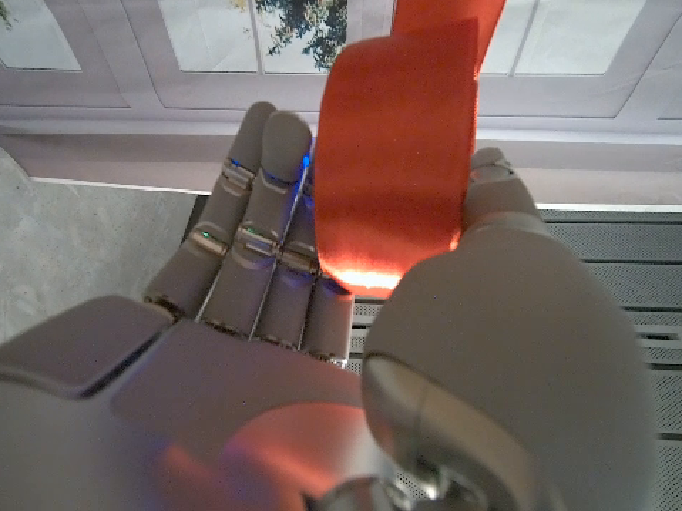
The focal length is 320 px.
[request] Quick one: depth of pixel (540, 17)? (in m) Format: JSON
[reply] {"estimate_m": 0.397}
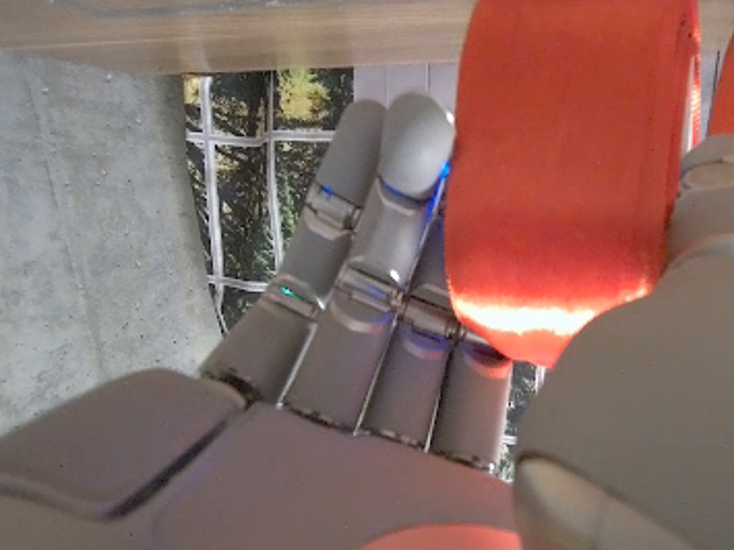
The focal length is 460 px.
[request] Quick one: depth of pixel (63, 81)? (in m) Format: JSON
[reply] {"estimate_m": 0.681}
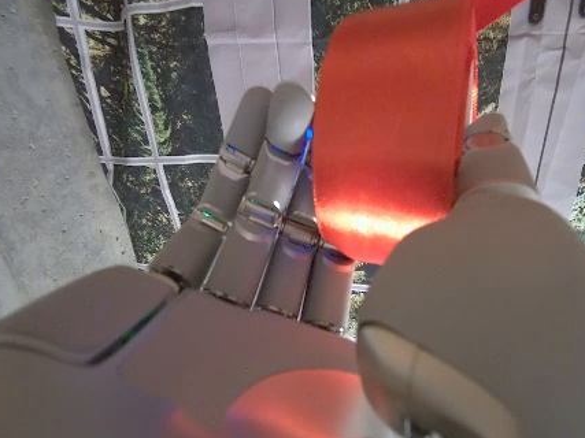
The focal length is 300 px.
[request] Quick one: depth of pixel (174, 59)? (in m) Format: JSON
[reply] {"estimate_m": 0.485}
